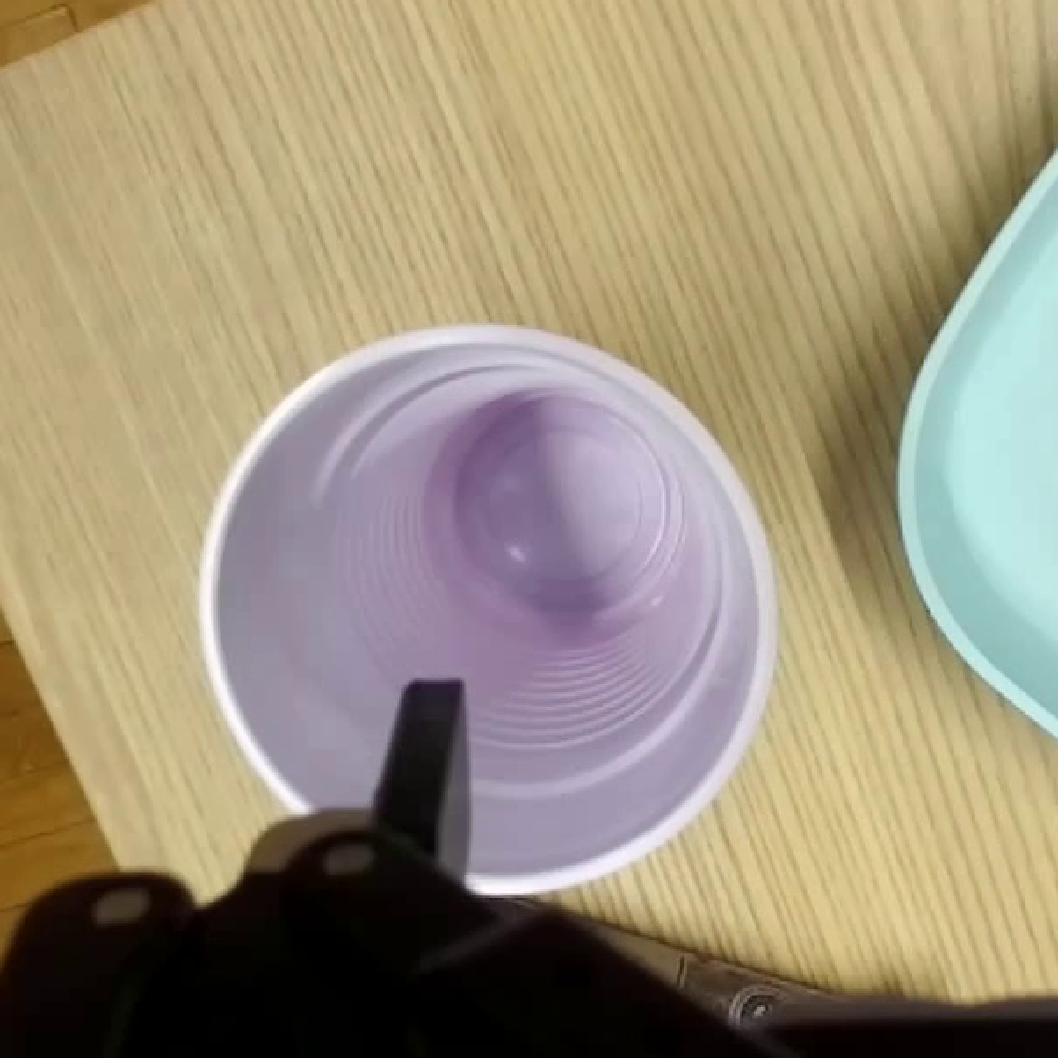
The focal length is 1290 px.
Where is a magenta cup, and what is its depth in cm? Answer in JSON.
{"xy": [485, 529], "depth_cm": 32.1}
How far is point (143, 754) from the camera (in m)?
0.351
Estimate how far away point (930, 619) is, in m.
0.322
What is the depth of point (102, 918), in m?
0.106
